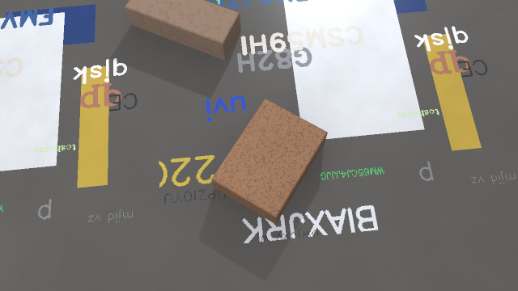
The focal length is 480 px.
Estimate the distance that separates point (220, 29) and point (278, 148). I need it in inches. 4.0
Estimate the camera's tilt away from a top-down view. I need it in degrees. 21
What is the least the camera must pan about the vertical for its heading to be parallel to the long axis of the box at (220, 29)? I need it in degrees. 63
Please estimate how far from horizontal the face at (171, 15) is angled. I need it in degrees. 0
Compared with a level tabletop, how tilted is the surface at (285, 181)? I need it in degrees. 0
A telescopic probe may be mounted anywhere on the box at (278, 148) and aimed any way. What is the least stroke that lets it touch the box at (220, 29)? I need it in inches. 2.1
